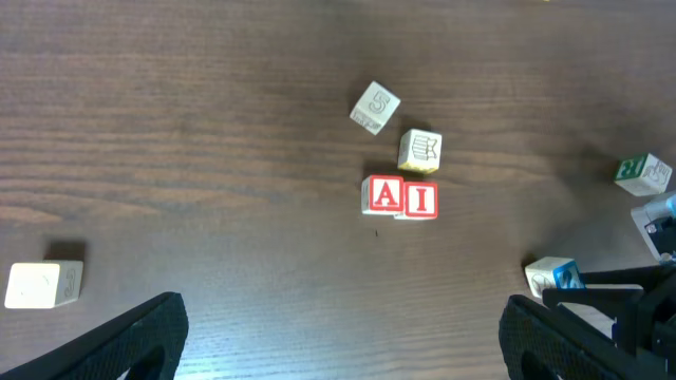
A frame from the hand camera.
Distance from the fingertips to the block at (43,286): 10 inches.
